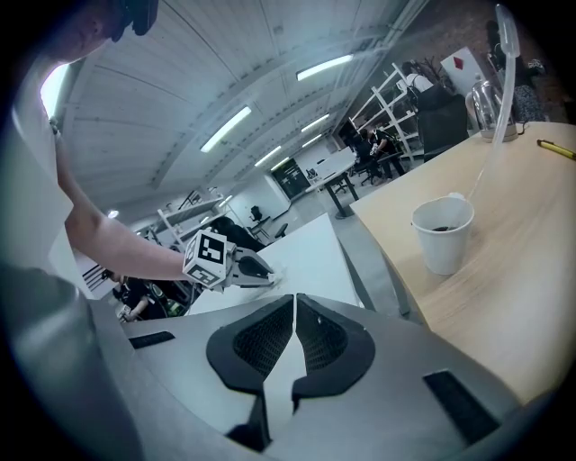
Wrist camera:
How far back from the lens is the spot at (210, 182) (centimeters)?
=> 373.7 cm
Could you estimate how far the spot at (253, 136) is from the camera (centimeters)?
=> 319.1 cm
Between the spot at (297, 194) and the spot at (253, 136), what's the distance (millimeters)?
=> 2498 mm
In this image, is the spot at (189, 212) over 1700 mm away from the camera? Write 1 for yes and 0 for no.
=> 1
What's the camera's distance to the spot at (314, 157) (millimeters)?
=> 4878 mm
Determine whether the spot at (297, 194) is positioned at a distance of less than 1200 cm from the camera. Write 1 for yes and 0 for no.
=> 1
